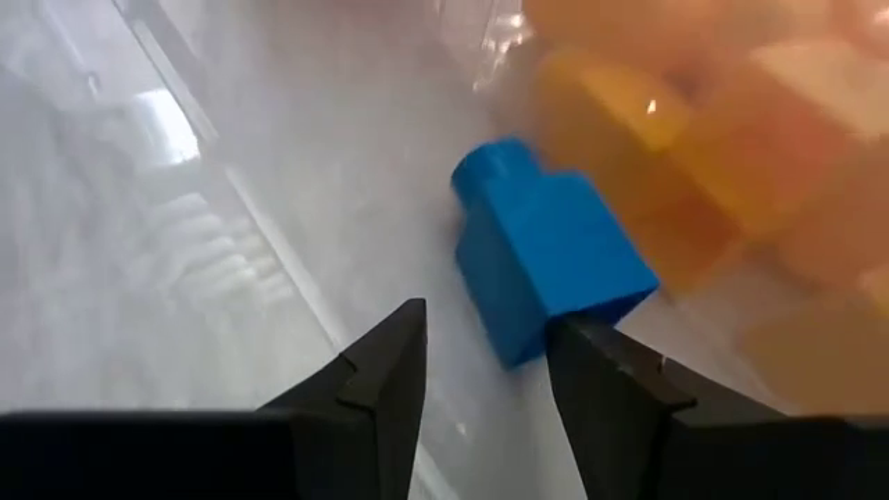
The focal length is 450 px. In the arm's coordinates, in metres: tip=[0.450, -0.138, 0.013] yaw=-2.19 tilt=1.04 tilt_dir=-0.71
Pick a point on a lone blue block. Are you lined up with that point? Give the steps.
Lone blue block: at (550, 250)
Going straight down, the gripper lands at: (474, 351)
Gap right in the image ≈ 0.010 m
Gap up in the image ≈ 0.010 m
Image right, in the arm's axes = (cos(yaw), sin(yaw)) = (cos(-2.19), sin(-2.19)) = (-0.580, -0.814)
Image up, in the arm's axes = (-sin(yaw), cos(yaw)) = (0.814, -0.580)
Move = gap right * image right + gap up * image up = 0.010 * (-0.580, -0.814) + 0.010 * (0.814, -0.580) = (0.002, -0.014) m
Goal = tip + move = (0.450, -0.138) + (0.002, -0.014) = (0.452, -0.152) m
Distance to move = sqrt(0.002^2 + (-0.014)^2) = 0.014 m
Lined up (within 0.02 m)? 0.014 < 0.02, so yes
